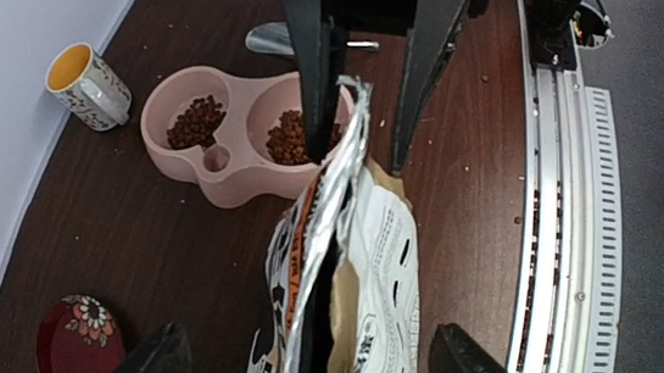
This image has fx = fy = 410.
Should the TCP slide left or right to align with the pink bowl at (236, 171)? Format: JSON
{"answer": "left"}
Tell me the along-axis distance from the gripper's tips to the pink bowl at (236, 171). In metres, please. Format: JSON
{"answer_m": 0.335}
